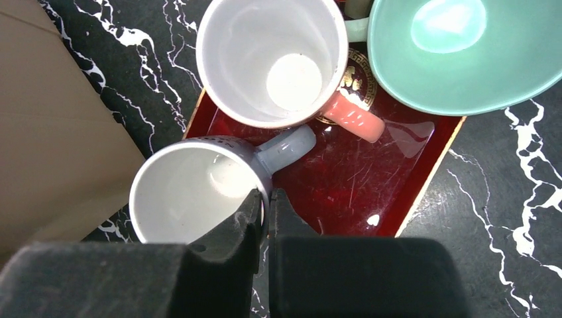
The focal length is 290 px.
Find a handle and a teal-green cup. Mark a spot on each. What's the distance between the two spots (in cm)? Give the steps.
Handle: pixel (293, 142), depth ≈ 16.0 cm
Teal-green cup: pixel (465, 54), depth ≈ 17.9 cm
Offset across the image ≈ 12.3 cm
Depth offset = 17.9 - 16.0 = 1.9 cm
Total distance = √(offset across the image² + depth offset²) = √(12.3² + 1.9²) = 12.4 cm
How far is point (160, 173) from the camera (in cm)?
14.3
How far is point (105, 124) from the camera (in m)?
0.213
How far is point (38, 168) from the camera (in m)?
0.144
